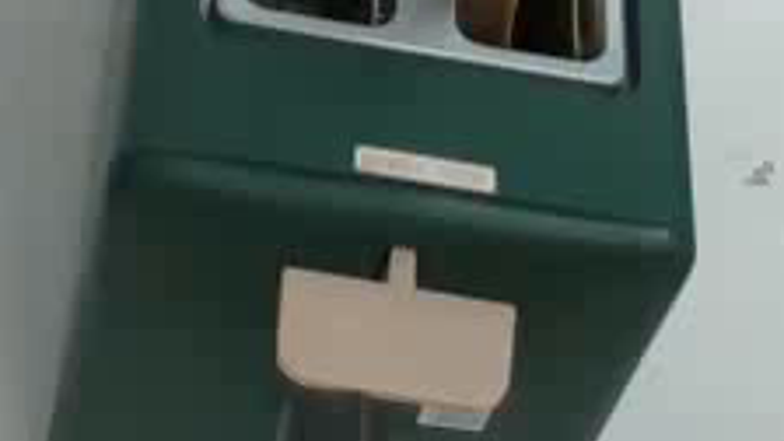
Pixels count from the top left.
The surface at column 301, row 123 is 15.8 centimetres above the table.
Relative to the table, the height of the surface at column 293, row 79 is 15.8 centimetres.
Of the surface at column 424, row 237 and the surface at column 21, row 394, the surface at column 21, row 394 is lower.
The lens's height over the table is 50.8 centimetres.
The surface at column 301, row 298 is 14.6 centimetres above the table.
